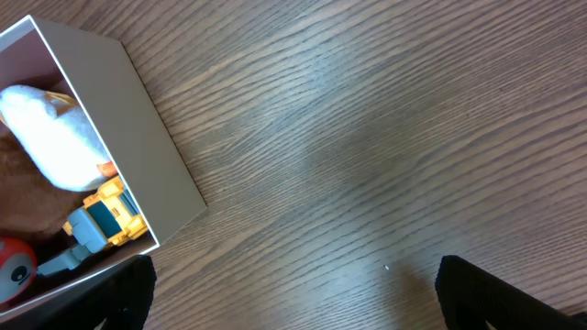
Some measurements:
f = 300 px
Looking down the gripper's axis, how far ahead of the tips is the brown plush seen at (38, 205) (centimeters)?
approx. 15.3 centimeters

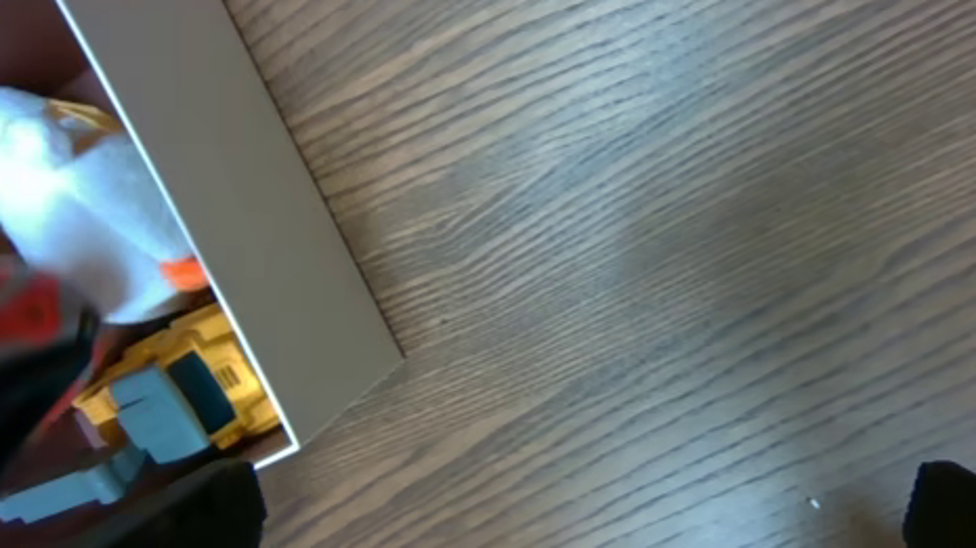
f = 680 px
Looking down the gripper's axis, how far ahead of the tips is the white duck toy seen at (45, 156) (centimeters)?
approx. 17.5 centimeters

